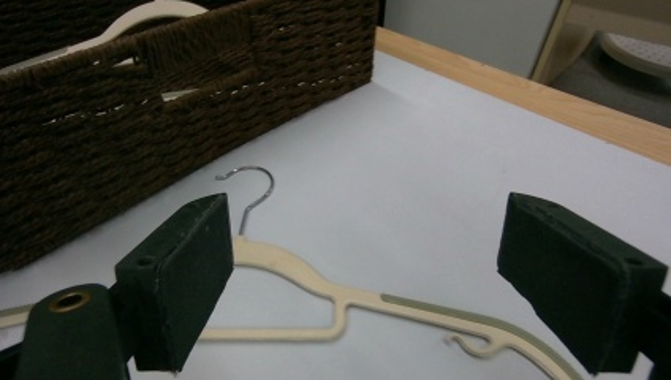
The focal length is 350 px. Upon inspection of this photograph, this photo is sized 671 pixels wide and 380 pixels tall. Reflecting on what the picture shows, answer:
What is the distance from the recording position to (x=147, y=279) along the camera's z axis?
6.4 centimetres

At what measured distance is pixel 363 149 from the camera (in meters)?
0.319

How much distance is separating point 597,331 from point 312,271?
0.178 metres

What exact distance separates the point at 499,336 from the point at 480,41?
1395 millimetres

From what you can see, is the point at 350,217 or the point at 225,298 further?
the point at 350,217

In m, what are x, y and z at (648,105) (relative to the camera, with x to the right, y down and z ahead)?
(1.197, -0.322, 1.306)

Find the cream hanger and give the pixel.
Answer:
(317, 285)

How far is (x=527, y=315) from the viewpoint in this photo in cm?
20.6

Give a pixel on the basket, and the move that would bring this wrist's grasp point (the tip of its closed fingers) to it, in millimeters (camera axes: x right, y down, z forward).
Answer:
(159, 102), offset (-135, -69, 133)

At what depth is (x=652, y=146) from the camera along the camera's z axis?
32.7 centimetres

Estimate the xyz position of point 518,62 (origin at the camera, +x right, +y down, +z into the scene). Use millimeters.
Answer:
(695, -482, 1295)

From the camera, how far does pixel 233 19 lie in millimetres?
250

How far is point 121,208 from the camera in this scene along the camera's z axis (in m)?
0.270

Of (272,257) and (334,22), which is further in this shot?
(334,22)

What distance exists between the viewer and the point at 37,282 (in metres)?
0.239

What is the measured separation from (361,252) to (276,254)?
6.0cm

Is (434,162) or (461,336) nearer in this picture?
(461,336)

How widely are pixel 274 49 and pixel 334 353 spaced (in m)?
0.235

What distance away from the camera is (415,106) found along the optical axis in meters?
0.359
